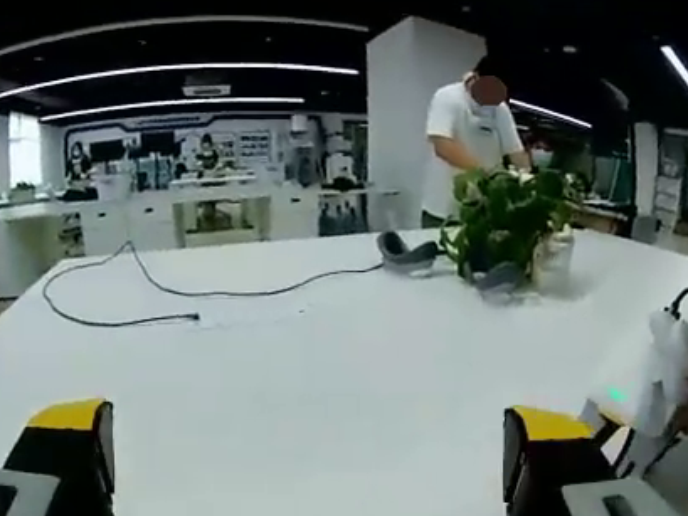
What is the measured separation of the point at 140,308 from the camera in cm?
64.4

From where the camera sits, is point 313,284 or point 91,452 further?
point 313,284

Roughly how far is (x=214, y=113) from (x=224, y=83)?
0.458 meters

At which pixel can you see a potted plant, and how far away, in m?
(505,221), 0.775 m

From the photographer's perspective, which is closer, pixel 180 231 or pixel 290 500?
pixel 290 500

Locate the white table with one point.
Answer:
(295, 372)

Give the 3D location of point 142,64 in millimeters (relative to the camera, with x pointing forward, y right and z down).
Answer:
(3511, -2553, -2463)

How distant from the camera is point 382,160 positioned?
12.238 feet

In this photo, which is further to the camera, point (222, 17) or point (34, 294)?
point (222, 17)

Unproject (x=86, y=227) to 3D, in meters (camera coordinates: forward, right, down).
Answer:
(2.263, -2.020, -0.208)

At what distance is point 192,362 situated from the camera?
48.5 centimetres

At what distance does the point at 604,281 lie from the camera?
2.625ft

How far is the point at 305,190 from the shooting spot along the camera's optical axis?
2967 millimetres

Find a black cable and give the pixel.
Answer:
(172, 291)

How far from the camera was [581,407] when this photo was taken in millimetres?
365

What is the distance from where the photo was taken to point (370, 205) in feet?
11.880

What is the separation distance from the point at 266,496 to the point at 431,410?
0.221 metres

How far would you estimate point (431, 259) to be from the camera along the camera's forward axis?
0.901 m

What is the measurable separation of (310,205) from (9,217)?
2637 millimetres

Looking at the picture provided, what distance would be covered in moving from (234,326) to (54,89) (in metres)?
5.467
